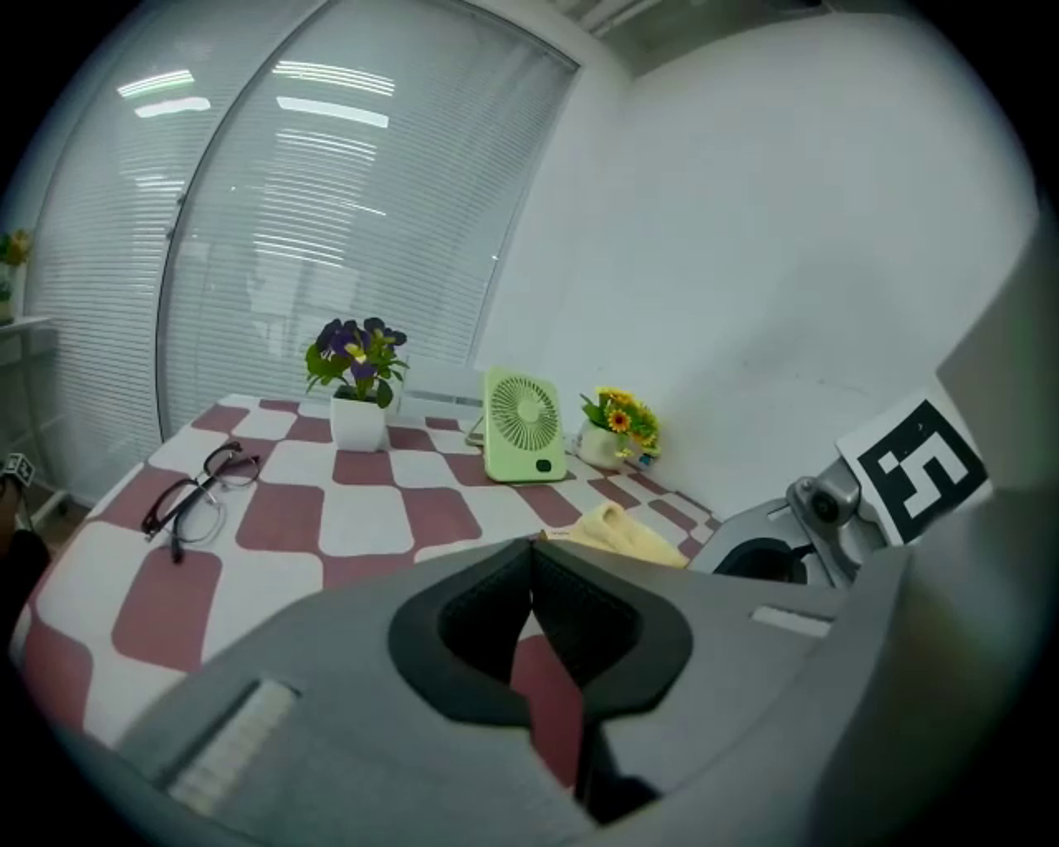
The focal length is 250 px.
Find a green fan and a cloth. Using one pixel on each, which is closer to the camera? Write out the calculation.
Green fan: at (525, 427), depth ≈ 34.9 cm
Cloth: at (622, 535), depth ≈ 14.6 cm
Compare the depths: 14.6 < 34.9
Answer: cloth
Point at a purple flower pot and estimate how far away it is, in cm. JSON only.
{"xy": [356, 389], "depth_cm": 25.2}
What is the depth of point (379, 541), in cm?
16.4
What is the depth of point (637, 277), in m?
0.620
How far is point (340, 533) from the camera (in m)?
0.154
